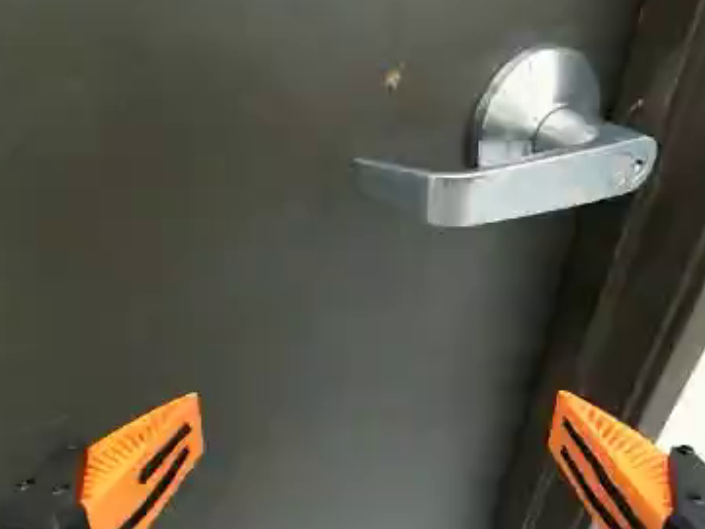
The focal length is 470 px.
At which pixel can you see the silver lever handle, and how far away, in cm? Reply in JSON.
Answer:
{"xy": [536, 180], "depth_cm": 20.0}

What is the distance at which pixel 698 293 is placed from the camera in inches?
10.69

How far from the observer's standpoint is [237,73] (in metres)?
0.195

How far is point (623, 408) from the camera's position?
32.8 cm

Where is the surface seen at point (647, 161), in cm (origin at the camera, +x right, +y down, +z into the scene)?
(14.2, -4.9, 22.2)

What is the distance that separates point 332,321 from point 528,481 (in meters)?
0.302

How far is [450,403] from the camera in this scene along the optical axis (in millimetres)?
353

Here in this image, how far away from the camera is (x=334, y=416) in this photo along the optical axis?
0.992ft

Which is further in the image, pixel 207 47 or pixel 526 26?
pixel 526 26

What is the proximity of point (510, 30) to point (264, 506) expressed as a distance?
325 mm

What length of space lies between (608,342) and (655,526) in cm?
24.5

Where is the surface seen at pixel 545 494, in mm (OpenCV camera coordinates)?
(183, 219, 418)

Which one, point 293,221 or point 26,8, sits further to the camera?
point 293,221

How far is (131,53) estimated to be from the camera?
0.585 ft

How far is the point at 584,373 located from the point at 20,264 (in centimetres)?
36.2

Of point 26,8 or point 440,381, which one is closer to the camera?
point 26,8

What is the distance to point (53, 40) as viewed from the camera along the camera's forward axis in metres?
0.167

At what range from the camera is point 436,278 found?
0.951 ft
